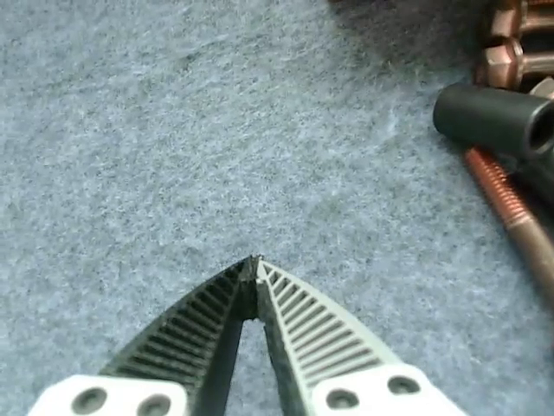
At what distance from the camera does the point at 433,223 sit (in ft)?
0.446

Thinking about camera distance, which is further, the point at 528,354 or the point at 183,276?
the point at 183,276

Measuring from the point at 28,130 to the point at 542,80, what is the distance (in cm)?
21.5

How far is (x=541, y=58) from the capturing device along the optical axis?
0.126 metres

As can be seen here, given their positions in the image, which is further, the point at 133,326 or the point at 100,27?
the point at 100,27

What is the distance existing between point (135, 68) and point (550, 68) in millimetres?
163

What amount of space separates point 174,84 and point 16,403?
152 millimetres

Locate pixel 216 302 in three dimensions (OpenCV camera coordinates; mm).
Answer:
(-16, 25, 106)

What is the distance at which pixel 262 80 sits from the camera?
162 mm

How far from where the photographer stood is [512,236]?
0.409 ft

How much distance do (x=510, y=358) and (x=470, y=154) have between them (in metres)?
0.067

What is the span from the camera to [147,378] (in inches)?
3.16

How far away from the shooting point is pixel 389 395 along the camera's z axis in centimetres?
7.1

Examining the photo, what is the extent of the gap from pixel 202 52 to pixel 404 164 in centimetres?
9.9

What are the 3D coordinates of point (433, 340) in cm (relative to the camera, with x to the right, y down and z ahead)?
(5.2, 4.3, 13.0)

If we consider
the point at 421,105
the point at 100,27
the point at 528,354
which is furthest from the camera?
the point at 100,27

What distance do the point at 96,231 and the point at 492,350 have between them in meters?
0.157

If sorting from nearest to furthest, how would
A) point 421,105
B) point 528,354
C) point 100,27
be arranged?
1. point 528,354
2. point 421,105
3. point 100,27

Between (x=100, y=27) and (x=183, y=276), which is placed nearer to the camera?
(x=183, y=276)

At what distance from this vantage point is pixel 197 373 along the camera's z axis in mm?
82

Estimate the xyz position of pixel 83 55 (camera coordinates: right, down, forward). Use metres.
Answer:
(-0.093, -0.073, 0.188)

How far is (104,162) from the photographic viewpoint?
0.174m

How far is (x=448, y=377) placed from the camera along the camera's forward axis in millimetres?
127
